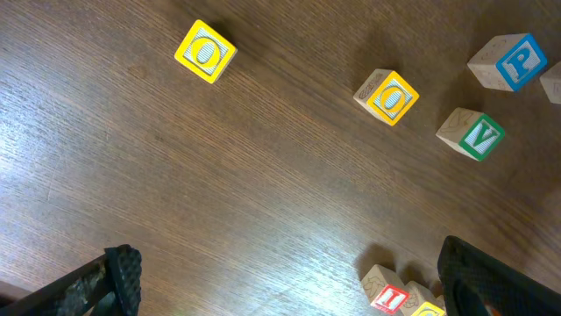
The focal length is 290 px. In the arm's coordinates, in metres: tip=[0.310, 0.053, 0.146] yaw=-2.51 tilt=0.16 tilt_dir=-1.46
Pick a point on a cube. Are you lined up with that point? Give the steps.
Cube: pixel (509, 61)
Spot straight below the gripper: (265, 140)
Offset right in the image ≈ 0.182 m
Offset up in the image ≈ 0.068 m
Image right, in the arm's axes = (cos(yaw), sin(yaw)) = (cos(-2.51), sin(-2.51)) = (-0.807, -0.590)
Image up, in the arm's axes = (-sin(yaw), cos(yaw)) = (0.590, -0.807)
Move = offset right × image right + offset up × image up = 0.182 × (-0.807, -0.590) + 0.068 × (0.590, -0.807) = (-0.107, -0.162) m
New position = tip + move = (0.310, 0.053) + (-0.107, -0.162) = (0.203, -0.109) m
Distance to move = √((-0.107)² + (-0.162)²) = 0.194 m
Lined up (within 0.02 m)? 0.194 ≥ 0.02, so no
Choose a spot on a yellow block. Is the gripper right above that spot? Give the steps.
Yellow block: pixel (394, 97)
Spot straight below the gripper: (265, 140)
Offset right in the image ≈ 0.097 m
Offset up in the image ≈ 0.039 m
Image right, in the arm's axes = (cos(yaw), sin(yaw)) = (cos(-2.51), sin(-2.51)) = (-0.807, -0.590)
Image up, in the arm's axes = (-sin(yaw), cos(yaw)) = (0.590, -0.807)
Move = offset right × image right + offset up × image up = 0.097 × (-0.807, -0.590) + 0.039 × (0.590, -0.807) = (-0.055, -0.089) m
New position = tip + move = (0.310, 0.053) + (-0.055, -0.089) = (0.255, -0.036) m
Distance to move = √((-0.055)² + (-0.089)²) = 0.105 m
Lined up (within 0.02 m)? 0.105 ≥ 0.02, so no
